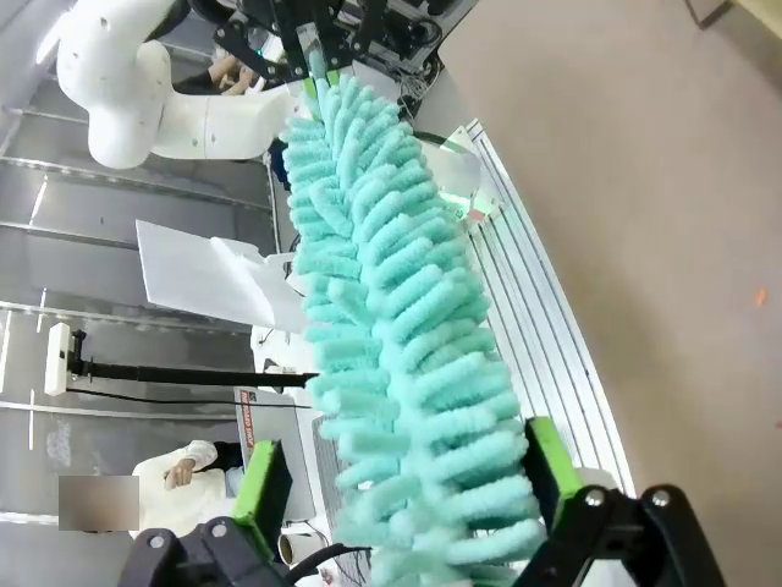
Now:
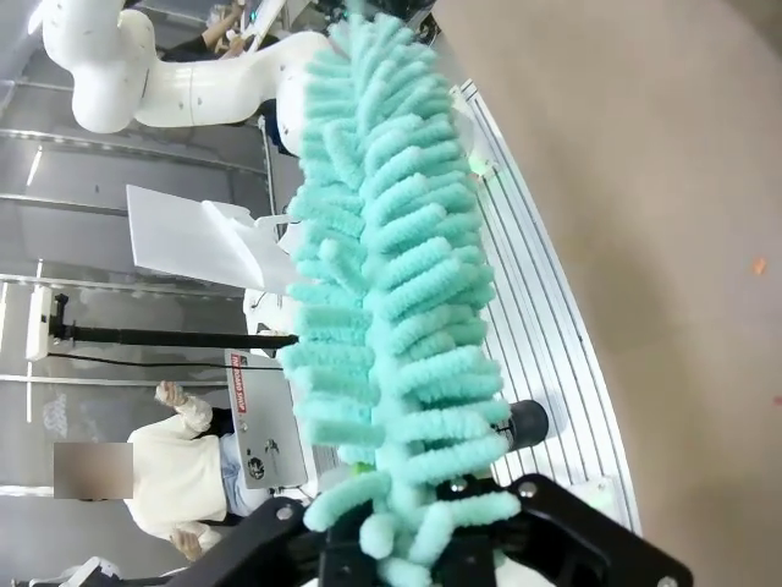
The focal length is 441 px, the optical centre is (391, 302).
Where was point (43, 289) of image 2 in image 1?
[60, 325]
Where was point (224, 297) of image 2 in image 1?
[229, 332]
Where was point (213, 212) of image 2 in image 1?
[222, 249]
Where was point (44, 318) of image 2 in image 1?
[63, 354]
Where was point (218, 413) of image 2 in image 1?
[223, 447]
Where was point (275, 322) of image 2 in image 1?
[283, 358]
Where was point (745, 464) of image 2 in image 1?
[750, 489]
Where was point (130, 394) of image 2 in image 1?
[135, 426]
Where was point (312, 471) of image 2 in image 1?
[320, 506]
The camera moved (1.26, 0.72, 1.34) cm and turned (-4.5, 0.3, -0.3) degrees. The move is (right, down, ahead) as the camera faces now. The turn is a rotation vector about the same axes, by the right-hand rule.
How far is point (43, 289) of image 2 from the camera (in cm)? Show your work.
Match in image 1: (60, 325)
Lens distortion: too large to triangulate
Depth ~ 35.8 cm
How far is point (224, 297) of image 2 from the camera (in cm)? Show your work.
Match in image 1: (229, 332)
Lens distortion: too large to triangulate
Depth ~ 273.0 cm
